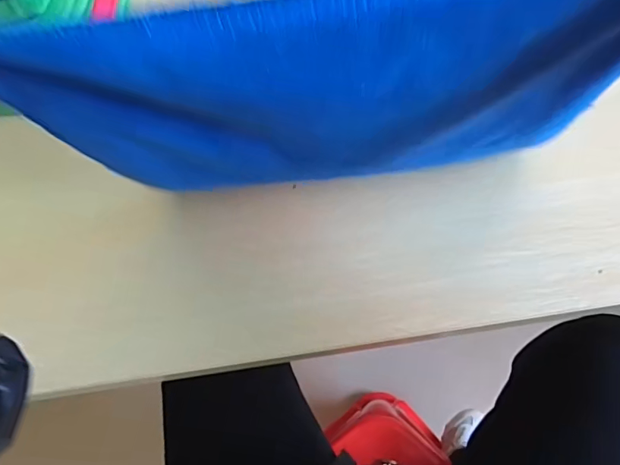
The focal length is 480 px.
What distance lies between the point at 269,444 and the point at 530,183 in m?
0.391

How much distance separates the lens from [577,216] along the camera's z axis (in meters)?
0.409

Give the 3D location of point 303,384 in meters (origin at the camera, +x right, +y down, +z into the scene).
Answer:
(-0.013, 0.364, 1.114)

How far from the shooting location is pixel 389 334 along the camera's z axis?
37.1cm

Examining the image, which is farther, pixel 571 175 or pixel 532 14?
pixel 571 175

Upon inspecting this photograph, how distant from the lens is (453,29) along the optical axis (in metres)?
0.195

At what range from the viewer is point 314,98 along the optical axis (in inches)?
8.79

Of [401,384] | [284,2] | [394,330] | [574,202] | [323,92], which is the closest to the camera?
[284,2]

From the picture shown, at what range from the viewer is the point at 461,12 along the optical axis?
7.45 inches

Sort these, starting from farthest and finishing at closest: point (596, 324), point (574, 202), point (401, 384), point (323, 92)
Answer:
point (401, 384)
point (596, 324)
point (574, 202)
point (323, 92)

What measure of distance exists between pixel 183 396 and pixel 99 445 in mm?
176

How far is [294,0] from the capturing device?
18.5 cm

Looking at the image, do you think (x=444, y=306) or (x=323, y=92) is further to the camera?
(x=444, y=306)

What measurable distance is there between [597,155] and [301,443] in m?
0.435

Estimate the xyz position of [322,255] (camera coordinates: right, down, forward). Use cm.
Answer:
(1.2, 2.1, 40.9)

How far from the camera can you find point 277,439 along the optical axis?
1.760 ft

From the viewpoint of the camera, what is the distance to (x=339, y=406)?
1099 millimetres

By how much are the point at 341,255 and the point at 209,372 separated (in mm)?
148

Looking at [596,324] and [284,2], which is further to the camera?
[596,324]

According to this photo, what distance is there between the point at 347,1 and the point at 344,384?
1.028 m

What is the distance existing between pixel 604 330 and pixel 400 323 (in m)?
0.305

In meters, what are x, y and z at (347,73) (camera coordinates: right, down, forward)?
(0.017, -0.067, 0.207)

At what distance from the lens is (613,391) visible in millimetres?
478
